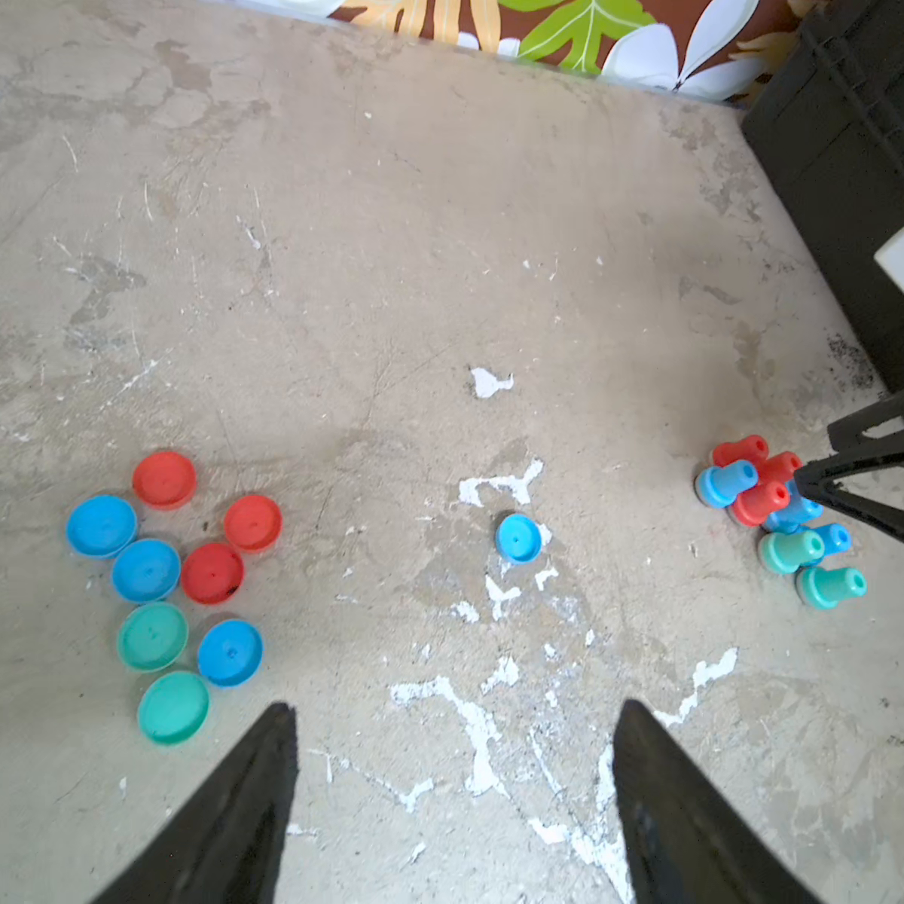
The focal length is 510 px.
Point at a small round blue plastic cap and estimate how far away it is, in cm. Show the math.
Position in the image: (102, 519)
Edges: (102, 495), (102, 558)
Apparent size = 558 - 495 = 63 px
Real size: about 2.6 cm
Distance from the camera = focal length * real size / apparent size = 510 * 2.6 / 63 = 21.0 cm
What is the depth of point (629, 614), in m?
0.300
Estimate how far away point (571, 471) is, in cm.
32.6
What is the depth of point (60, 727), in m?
0.198
